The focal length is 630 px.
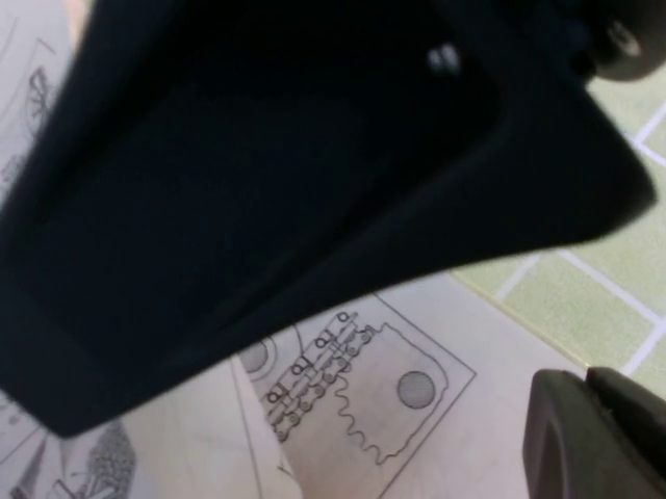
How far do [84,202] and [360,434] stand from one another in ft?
0.365

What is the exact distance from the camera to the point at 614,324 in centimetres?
18.1

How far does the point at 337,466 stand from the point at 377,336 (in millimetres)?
35

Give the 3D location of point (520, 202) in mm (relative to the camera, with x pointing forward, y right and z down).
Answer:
(57, 17, -5)

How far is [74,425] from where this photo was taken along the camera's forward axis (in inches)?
3.12

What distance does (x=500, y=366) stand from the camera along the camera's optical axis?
163 millimetres

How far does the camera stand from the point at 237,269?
2.75 inches

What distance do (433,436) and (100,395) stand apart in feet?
0.337

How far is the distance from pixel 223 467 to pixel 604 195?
13.2 cm

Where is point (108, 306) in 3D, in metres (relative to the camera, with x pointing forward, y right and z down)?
(0.073, -0.025, 0.006)

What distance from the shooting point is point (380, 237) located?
0.063 m

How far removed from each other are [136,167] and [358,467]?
11.4 centimetres

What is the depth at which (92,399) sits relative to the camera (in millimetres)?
77

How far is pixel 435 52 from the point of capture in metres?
0.062

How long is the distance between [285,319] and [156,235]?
0.056 ft

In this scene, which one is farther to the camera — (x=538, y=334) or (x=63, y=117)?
(x=538, y=334)

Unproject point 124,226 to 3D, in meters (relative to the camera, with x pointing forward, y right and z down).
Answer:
(0.070, -0.023, -0.004)

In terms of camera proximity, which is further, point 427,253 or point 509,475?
point 509,475

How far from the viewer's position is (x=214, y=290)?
0.071m

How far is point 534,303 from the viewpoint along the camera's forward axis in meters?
0.186

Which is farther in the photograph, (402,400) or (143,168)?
(402,400)
